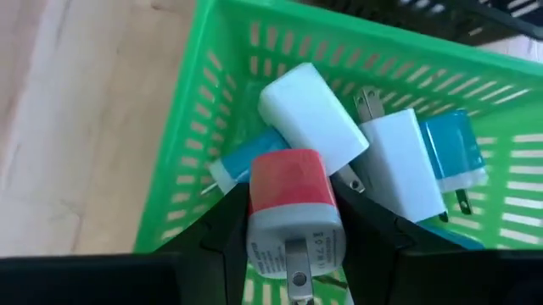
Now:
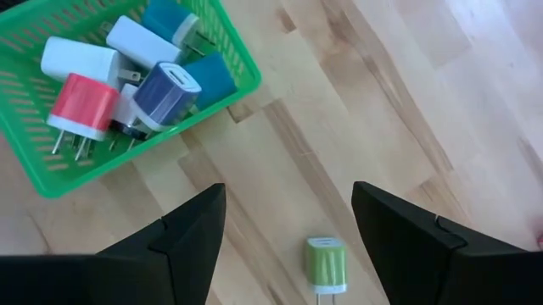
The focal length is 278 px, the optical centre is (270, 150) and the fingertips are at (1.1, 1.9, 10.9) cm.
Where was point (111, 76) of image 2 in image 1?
[336, 173]
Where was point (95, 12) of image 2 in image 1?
[380, 73]
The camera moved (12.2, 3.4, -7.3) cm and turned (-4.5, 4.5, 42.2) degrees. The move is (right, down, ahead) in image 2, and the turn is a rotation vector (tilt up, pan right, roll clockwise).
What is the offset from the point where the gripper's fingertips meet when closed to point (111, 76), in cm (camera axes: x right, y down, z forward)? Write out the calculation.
Same point in image 1: (336, 173)
Lens distortion: small
Corrected for the turn = (336, 173) rotated by (4.5, -4.5, -42.2) degrees = (306, 111)
Parallax in x = 306 - 111 = 195 px
Pixels from centre = 306 - 270 = 36 px
Depth = (focal length × move right - pixels from centre × move ahead) / parallax = (278 × 12.2 - 36 × (-7.3)) / 195 = (3391.6 - (-262.8)) / 195 = 3654.4 / 195 = 18.7 cm
Right of the camera ≈ -10.8 cm
Down from the camera ≈ -5.1 cm
From the fingertips = (right, down, depth) - fingertips = (-10.8, -5.1, 18.7) - (1.1, 1.9, 10.9) = (-11.9, -7.0, 7.8) cm
Between the fingers? no
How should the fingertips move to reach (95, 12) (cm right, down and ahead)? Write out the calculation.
Same point in image 1: (380, 73)
Lens distortion: small
Corrected for the turn = (380, 73) rotated by (4.5, -4.5, -42.2) degrees = (272, 5)
Parallax in x = 272 - 95 = 177 px
Pixels from centre = 272 - 270 = 2 px
Depth = (focal length × move right - pixels from centre × move ahead) / parallax = (278 × 12.2 - 2 × (-7.3)) / 177 = (3391.6 - (-14.6)) / 177 = 3406.2 / 177 = 19.2 cm
Right of the camera ≈ -12.3 cm
Down from the camera ≈ -9.7 cm
From the fingertips = (right, down, depth) - fingertips = (-12.3, -9.7, 19.2) - (1.1, 1.9, 10.9) = (-13.4, -11.6, 8.3) cm
Between the fingers? no
